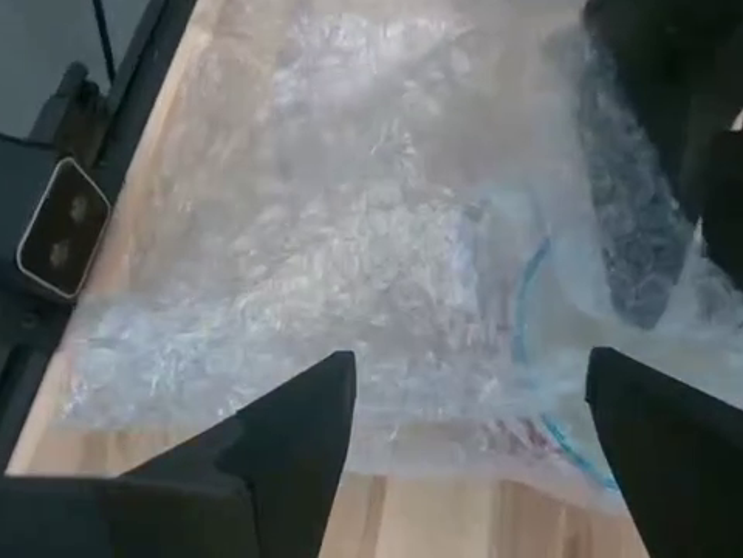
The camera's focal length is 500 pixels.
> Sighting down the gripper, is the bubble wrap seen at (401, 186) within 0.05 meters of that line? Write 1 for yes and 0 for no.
1
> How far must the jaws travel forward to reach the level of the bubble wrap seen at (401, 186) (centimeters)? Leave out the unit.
17.1
